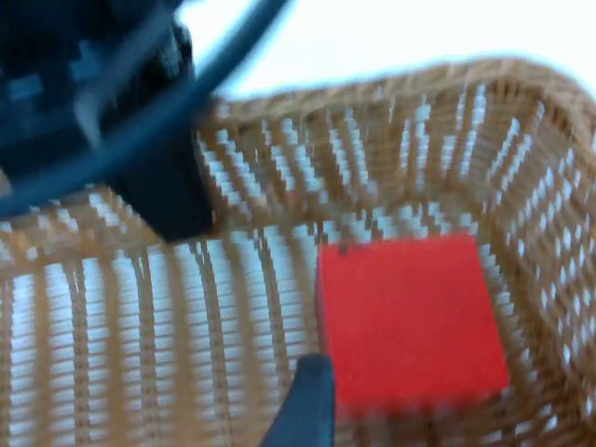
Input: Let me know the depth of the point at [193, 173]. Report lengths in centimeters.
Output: 21.1 centimeters.
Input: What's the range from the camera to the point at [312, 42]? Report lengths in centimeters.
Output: 47.4 centimeters.
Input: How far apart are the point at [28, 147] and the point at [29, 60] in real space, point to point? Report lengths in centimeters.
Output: 4.1 centimeters.
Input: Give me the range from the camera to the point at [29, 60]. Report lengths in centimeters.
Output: 15.8 centimeters.
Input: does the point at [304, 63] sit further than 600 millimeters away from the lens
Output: No.
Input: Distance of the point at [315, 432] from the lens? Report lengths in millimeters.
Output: 86 millimeters.
